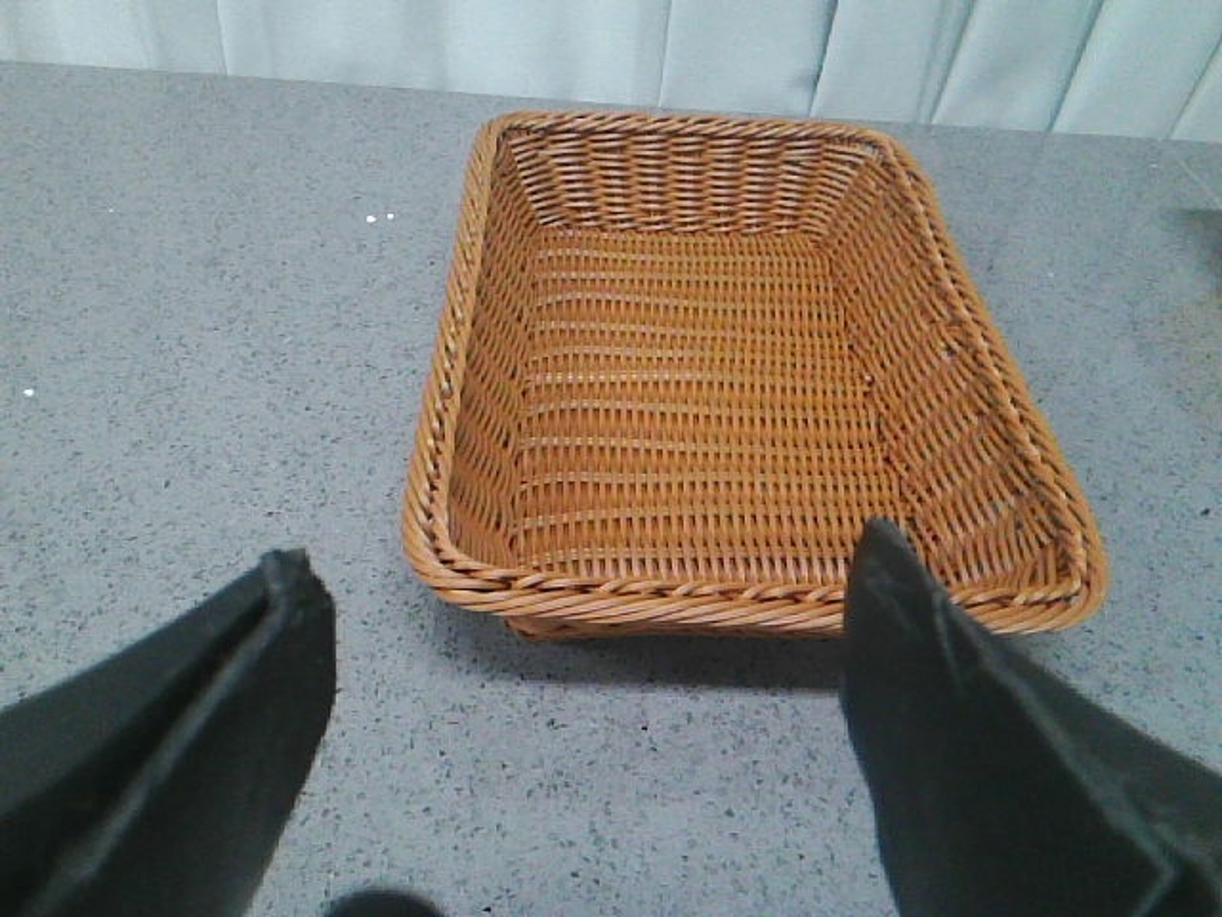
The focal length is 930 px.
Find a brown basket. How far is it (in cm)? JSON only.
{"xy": [722, 352], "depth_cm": 47.2}
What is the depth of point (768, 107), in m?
0.699
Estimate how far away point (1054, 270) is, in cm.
57.5
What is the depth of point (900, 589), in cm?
10.4
